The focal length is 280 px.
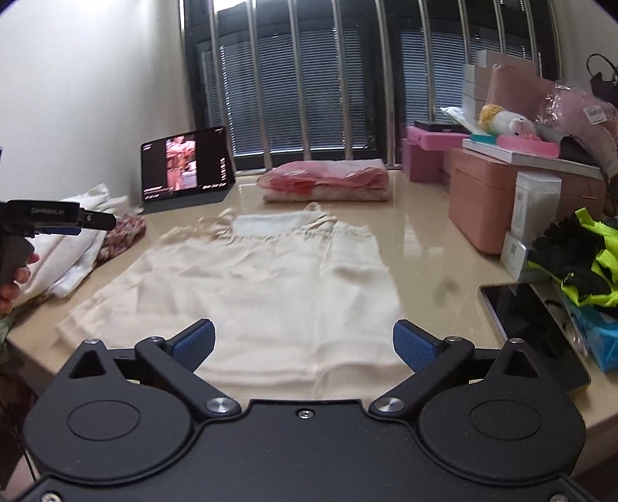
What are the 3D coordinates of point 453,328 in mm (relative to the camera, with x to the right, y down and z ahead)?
(146, 76, 247)

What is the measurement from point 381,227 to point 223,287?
0.274 m

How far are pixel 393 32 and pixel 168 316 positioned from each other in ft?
3.129

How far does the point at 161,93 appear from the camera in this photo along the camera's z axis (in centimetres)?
85.7

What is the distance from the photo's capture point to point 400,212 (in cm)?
52.2

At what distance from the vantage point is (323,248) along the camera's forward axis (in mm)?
401

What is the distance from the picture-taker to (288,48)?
0.746m

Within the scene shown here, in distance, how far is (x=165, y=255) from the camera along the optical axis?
431 mm

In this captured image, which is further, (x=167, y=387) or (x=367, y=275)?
(x=367, y=275)

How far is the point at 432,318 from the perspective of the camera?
10.45 inches

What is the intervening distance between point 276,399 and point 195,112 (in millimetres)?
987

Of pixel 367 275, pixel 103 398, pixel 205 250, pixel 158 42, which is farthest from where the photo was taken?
pixel 158 42

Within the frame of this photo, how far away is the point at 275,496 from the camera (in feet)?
0.107

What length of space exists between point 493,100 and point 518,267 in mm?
423

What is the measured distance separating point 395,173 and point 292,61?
18.96 inches

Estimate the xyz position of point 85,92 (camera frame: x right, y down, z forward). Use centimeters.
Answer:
(-60.7, -43.9, 52.7)

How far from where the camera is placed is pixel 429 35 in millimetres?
609

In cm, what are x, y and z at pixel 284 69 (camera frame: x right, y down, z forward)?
(-6.2, -57.9, 78.4)

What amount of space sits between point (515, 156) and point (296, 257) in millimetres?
322

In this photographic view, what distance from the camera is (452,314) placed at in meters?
0.265

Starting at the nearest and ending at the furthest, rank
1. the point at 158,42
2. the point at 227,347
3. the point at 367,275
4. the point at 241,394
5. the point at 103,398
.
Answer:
the point at 103,398
the point at 241,394
the point at 227,347
the point at 367,275
the point at 158,42

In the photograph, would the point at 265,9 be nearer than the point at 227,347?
No

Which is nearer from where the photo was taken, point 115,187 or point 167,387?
point 167,387
